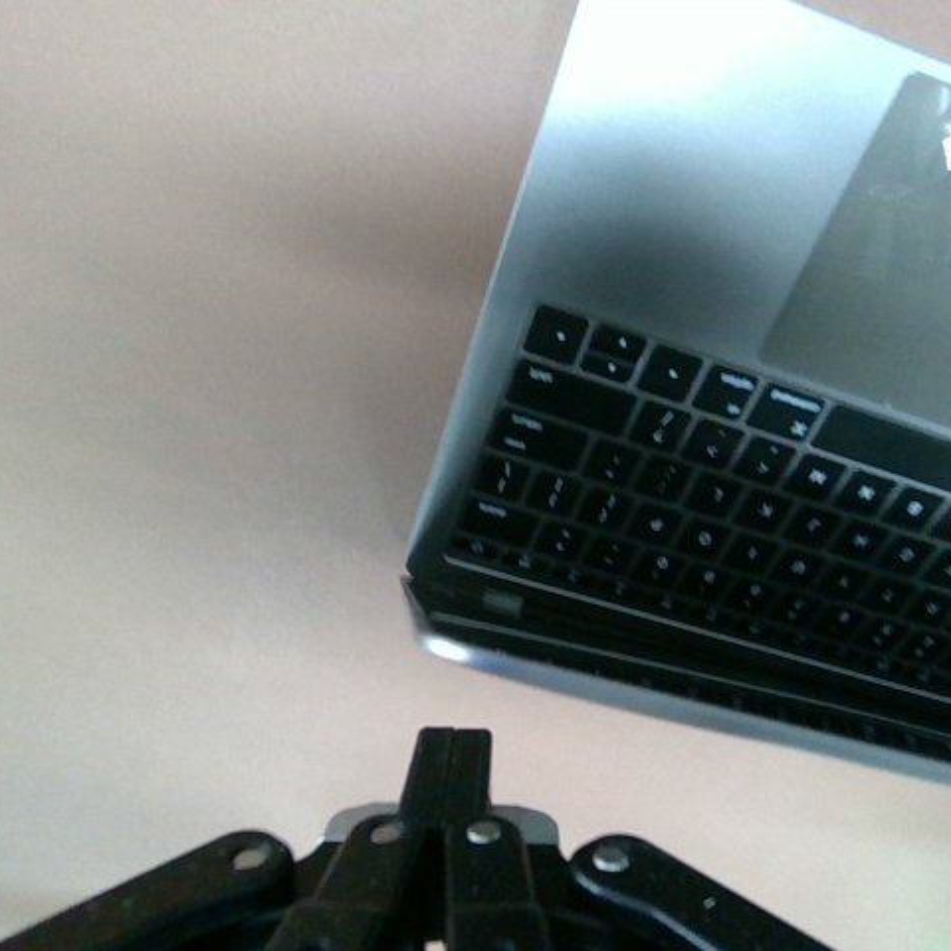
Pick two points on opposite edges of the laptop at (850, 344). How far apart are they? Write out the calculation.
Actual size ≈ 21.7 cm
Edges: (757, 736), (919, 56)
Size in the image = √((919 - 757)² + (736 - 56)²) = 699 px
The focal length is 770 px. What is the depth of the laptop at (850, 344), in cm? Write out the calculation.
Depth = focal length × actual size / size in the image = 770 × 21.7 / 699 = 23.9 cm
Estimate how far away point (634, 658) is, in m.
0.287
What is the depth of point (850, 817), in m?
0.364
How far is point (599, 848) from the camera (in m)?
0.110
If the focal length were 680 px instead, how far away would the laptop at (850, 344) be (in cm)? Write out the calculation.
Depth = focal length × actual size / size in the image = 680 × 21.7 / 699 = 21.1 cm
